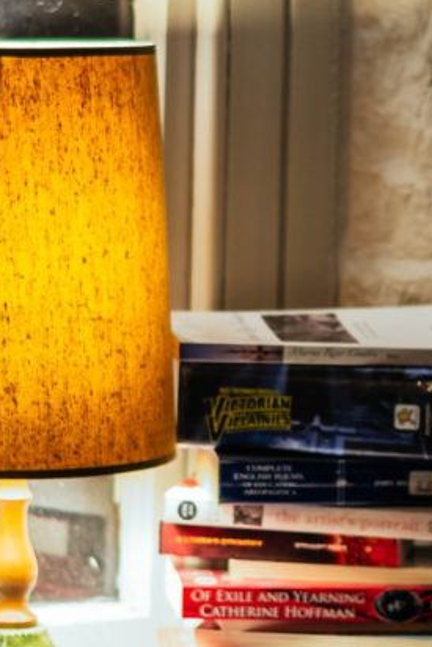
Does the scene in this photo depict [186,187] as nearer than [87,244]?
No

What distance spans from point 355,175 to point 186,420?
514mm

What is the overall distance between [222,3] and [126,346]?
726mm

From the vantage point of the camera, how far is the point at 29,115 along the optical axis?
10.1ft

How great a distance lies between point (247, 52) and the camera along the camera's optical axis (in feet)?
12.5

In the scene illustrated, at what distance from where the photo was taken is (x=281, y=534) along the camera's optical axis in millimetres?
3520

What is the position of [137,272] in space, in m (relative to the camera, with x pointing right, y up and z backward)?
(-0.07, 0.05, -3.20)

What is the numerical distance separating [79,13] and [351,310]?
44 cm

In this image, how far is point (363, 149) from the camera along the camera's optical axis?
3.87m

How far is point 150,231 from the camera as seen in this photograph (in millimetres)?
3229

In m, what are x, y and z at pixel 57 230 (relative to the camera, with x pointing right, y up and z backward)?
(-0.14, 0.08, -3.11)

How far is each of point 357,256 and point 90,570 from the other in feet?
1.52

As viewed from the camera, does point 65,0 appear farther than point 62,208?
Yes

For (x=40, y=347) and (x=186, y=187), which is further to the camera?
(x=186, y=187)

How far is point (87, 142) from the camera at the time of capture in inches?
123

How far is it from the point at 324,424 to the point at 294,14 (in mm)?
574

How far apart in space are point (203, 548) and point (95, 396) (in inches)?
16.8

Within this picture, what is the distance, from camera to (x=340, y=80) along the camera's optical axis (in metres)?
3.89

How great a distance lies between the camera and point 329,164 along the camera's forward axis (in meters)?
3.89

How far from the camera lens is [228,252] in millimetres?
3833

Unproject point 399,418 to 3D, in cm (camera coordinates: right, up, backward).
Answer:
(18, -10, -347)
